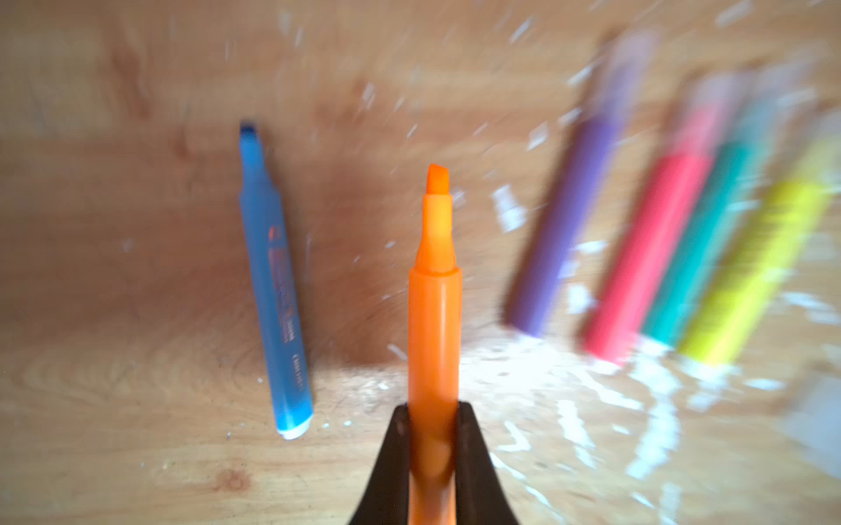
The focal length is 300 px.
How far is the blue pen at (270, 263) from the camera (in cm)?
11.6
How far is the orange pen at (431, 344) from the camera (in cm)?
8.1
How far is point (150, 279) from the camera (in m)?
0.128
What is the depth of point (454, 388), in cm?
8.4
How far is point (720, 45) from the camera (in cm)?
14.1
